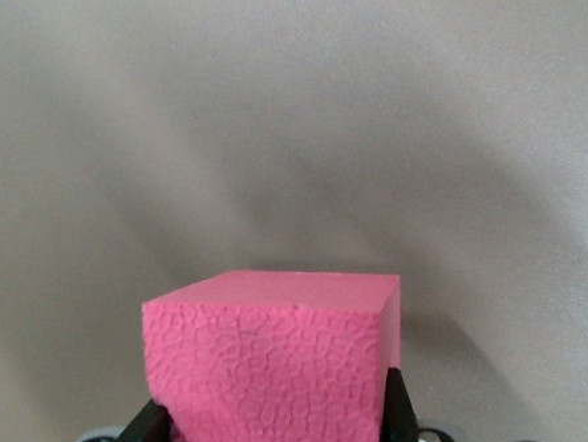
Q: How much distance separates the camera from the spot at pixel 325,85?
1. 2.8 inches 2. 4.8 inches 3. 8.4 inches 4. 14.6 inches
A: 3.
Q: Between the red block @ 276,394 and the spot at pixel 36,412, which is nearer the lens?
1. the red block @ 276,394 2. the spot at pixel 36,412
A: 1.
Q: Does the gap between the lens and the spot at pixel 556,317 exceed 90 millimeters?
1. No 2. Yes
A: 2.
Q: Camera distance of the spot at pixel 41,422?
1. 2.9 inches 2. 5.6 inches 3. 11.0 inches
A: 3.
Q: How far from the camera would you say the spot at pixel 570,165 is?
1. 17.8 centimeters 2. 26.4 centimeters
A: 1.
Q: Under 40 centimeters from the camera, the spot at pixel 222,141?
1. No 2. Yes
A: 2.
